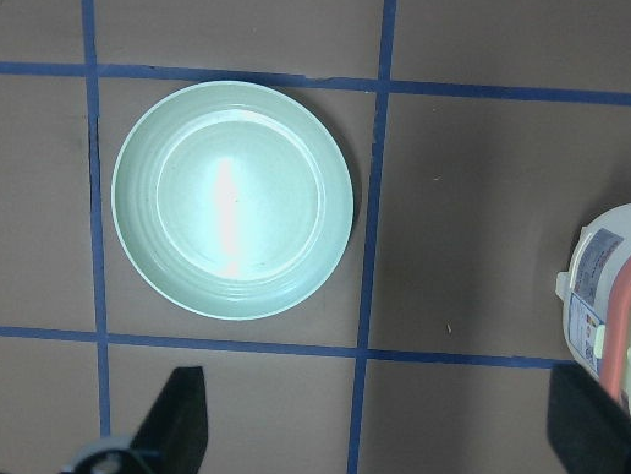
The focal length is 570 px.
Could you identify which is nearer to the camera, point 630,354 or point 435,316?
point 630,354

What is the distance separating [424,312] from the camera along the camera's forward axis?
0.502 metres

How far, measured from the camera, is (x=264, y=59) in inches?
18.53

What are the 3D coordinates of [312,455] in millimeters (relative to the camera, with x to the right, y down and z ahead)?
(-3, 205, 531)

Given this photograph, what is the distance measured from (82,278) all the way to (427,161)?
0.322 meters

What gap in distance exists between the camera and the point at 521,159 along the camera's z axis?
0.475 meters

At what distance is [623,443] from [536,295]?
1.344ft

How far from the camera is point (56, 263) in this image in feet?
1.675

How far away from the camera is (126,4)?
46.9cm

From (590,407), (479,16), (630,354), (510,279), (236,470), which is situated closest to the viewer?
(590,407)

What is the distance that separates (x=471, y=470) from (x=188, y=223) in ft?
1.137

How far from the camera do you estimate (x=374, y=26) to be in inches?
18.20

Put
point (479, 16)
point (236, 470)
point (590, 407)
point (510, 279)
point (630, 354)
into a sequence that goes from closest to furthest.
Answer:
point (590, 407) → point (630, 354) → point (479, 16) → point (510, 279) → point (236, 470)

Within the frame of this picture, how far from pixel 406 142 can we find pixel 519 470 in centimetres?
32.3

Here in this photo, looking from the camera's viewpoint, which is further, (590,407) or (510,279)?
(510,279)

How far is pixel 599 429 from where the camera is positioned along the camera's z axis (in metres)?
0.117

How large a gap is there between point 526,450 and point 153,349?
0.357m

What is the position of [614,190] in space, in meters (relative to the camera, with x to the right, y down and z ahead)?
(0.255, -0.040, 0.475)

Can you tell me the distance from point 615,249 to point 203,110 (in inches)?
13.27

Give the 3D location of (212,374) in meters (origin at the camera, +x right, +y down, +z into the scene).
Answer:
(-0.095, 0.126, 0.522)

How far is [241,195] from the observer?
488mm

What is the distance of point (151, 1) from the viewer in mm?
468

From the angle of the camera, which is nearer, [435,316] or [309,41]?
[309,41]
